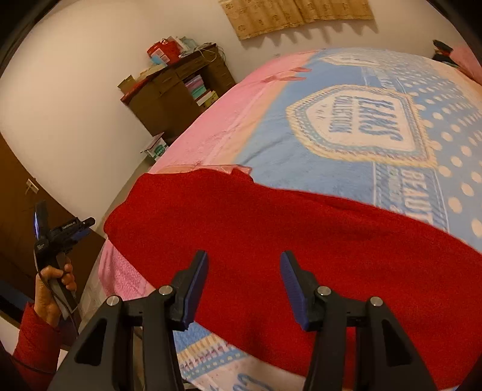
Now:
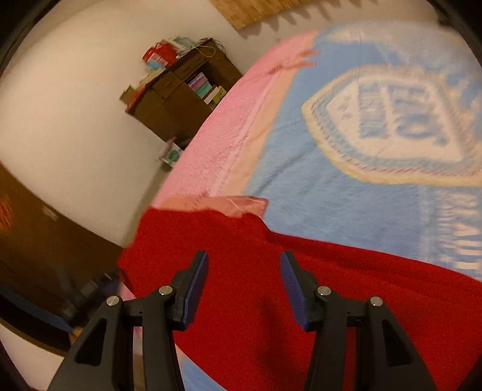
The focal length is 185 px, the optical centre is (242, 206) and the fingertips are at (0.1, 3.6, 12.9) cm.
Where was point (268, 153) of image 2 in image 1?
[255, 137]
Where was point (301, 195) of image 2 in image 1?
[278, 165]
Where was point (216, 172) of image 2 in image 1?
[210, 148]
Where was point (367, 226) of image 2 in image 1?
[327, 184]
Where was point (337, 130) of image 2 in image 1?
[311, 126]
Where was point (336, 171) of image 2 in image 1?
[306, 151]
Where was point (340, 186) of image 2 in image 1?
[308, 160]
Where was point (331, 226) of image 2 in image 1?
[300, 183]
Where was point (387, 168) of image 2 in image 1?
[346, 151]
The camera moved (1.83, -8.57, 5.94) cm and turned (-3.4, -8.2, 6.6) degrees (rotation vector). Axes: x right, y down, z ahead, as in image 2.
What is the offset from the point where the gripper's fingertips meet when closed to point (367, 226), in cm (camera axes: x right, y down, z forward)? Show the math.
Match in image 1: (327, 184)
Lens distortion: too large to triangulate
Estimated depth ≈ 16.7 cm
Right of the camera ≈ 13.5 cm
Down from the camera ≈ 2.2 cm
Offset = (right, down, depth) − fingertips = (13.5, 2.2, 16.7) − (0.1, 3.6, 12.9) = (13.4, -1.4, 3.8) cm
Would closing now pinch that exact spot? no
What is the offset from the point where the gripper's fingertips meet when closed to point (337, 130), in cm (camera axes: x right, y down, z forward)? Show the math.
Match in image 1: (311, 126)
Lens distortion: too large to triangulate
Estimated depth ≈ 25.3 cm
Right of the camera ≈ 15.3 cm
Down from the camera ≈ -12.3 cm
Offset = (right, down, depth) − fingertips = (15.3, -12.3, 25.3) − (0.1, 3.6, 12.9) = (15.2, -15.9, 12.4) cm
Would closing now pinch that exact spot? no
